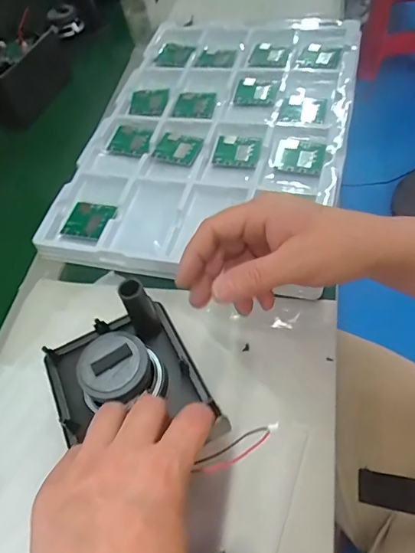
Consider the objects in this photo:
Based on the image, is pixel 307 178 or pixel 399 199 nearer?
pixel 307 178

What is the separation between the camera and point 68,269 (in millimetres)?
487

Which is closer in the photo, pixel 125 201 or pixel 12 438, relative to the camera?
pixel 12 438

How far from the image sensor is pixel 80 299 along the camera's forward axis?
1.512 feet

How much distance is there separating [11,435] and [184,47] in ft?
1.97

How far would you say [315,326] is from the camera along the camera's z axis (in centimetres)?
40.7

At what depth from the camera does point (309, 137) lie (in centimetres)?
53.0

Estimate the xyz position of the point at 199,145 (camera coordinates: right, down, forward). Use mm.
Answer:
(-10, -168, 552)

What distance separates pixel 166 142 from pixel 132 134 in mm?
55

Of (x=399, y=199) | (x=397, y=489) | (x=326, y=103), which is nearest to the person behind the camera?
(x=397, y=489)

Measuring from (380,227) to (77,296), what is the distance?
0.31 m

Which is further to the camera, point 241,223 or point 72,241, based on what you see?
point 72,241

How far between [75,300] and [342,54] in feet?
1.62

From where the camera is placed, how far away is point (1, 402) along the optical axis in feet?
1.32

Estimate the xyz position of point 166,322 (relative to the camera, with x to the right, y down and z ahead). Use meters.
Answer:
(-0.037, 0.041, 0.386)

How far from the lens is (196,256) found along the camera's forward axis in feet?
0.99

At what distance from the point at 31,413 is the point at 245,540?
0.22 metres

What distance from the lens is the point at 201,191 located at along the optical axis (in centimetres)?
49.9

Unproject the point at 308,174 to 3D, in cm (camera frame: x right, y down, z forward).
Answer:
(11.8, -11.8, 50.1)

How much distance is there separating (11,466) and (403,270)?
359 millimetres

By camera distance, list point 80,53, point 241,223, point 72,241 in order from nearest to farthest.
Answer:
point 241,223 → point 72,241 → point 80,53

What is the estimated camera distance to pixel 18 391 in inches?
16.03

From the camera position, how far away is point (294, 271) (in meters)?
0.28
